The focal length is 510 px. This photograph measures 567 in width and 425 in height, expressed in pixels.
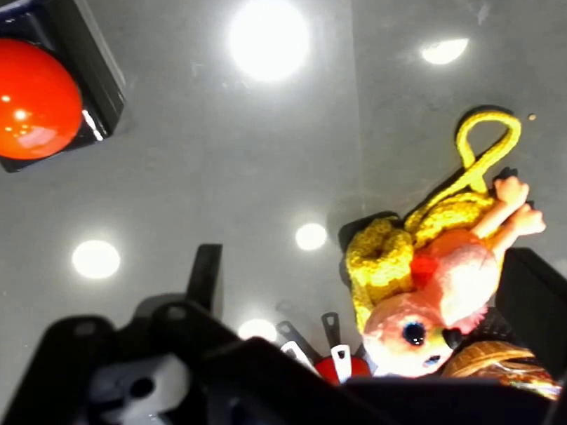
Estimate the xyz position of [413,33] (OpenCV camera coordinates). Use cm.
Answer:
(11.4, -15.7, 45.5)

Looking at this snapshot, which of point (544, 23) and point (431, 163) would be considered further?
point (431, 163)

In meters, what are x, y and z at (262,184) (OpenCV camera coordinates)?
(-0.021, -0.028, 0.508)

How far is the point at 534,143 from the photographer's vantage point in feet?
1.74

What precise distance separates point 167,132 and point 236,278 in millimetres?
184

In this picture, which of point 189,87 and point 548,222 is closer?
point 189,87

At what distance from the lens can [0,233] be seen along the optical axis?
505mm

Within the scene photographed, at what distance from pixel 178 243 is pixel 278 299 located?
0.444ft

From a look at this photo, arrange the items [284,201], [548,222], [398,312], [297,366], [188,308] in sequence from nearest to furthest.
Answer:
[297,366], [188,308], [398,312], [284,201], [548,222]

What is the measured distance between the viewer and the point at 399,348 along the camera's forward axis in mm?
470

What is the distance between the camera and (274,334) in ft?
2.03

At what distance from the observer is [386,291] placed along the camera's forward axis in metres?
0.51

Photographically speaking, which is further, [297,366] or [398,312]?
[398,312]

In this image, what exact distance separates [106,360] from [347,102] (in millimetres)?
411

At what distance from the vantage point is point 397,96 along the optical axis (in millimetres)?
484

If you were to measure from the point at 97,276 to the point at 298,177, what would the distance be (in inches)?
9.43

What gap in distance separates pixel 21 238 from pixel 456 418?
514 millimetres

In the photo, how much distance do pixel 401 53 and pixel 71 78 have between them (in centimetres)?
27.8

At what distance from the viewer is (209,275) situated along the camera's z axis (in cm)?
13.4

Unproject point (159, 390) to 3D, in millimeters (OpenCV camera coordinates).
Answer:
(-27, 40, 113)

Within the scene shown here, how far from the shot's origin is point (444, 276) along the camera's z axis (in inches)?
19.74

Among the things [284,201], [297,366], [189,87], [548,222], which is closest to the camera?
[297,366]

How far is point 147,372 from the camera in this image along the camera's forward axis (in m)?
0.11
